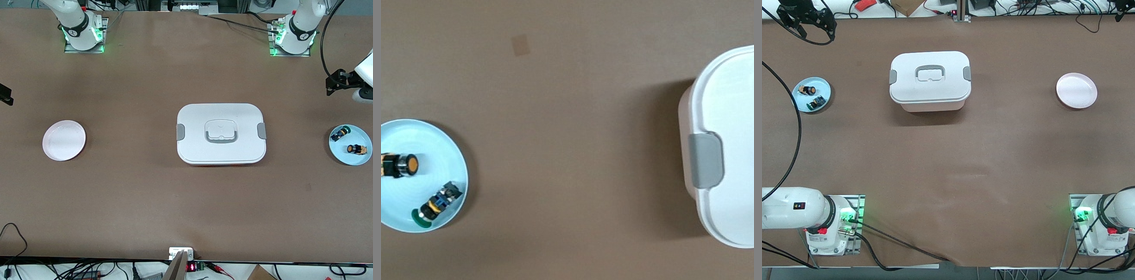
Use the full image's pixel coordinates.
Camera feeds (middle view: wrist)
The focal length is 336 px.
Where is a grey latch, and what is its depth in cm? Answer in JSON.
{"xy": [707, 159], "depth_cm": 38.2}
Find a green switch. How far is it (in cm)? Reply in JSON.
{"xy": [434, 207], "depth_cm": 51.6}
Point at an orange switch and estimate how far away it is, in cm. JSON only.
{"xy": [394, 164], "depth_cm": 51.7}
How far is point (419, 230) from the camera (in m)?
0.55
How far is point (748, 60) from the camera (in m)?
0.36
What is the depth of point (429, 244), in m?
0.57
